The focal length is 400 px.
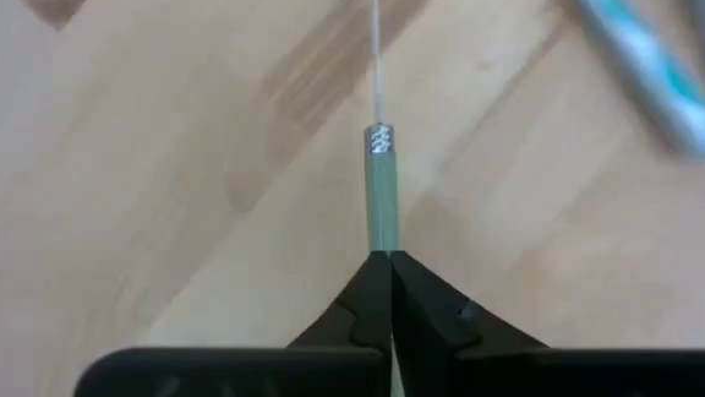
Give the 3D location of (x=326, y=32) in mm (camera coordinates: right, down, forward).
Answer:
(-10, -60, 143)

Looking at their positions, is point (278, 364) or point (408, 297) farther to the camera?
point (408, 297)

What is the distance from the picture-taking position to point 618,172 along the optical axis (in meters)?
0.153

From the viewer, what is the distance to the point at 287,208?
147 millimetres

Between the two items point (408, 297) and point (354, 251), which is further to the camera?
point (354, 251)

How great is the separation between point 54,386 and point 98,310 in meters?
0.034

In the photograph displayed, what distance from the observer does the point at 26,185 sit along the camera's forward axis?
142 millimetres

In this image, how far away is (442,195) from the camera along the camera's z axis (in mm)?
150

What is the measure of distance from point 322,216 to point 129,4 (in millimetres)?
103

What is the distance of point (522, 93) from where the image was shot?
148mm

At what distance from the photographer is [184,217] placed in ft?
0.477

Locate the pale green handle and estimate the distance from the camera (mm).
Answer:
(380, 202), 149 mm

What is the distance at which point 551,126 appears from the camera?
0.150 metres

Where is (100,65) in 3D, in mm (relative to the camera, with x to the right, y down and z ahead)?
(-91, -48, 140)

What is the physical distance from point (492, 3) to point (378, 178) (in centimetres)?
7.7

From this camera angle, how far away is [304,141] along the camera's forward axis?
146mm

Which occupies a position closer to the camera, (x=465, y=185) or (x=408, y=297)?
(x=408, y=297)

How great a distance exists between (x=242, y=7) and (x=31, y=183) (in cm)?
10.0
